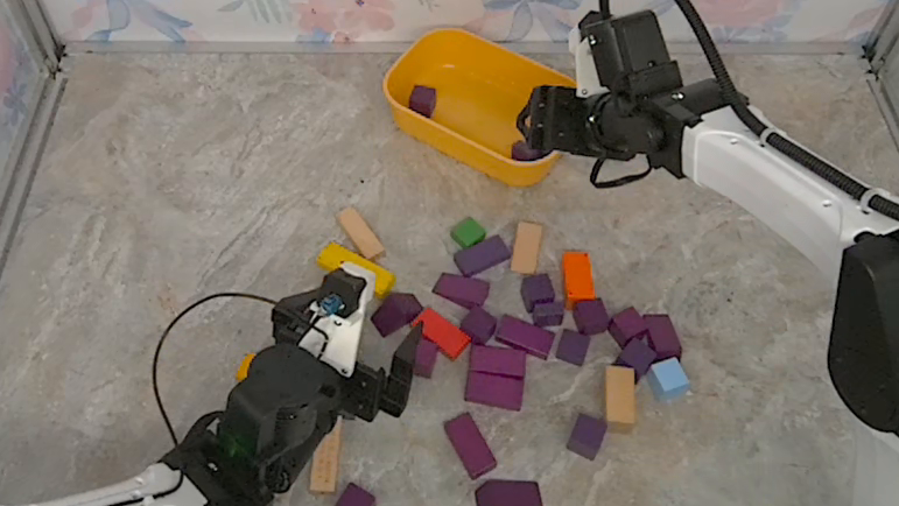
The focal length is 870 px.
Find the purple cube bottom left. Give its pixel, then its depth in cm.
(355, 504), 82.5 cm
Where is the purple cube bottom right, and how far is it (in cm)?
(584, 440), 86.4 cm
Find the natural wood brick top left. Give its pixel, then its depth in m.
(364, 239), 1.025 m
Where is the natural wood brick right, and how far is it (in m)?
(622, 382), 0.904 m
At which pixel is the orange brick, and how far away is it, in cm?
(578, 271), 99.5 cm
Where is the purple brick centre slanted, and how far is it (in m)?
(515, 334), 0.956 m
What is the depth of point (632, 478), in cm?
86.5
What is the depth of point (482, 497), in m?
0.850
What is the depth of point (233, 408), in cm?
64.4
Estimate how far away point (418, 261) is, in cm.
101.9
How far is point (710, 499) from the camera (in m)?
0.851
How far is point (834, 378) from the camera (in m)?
0.583
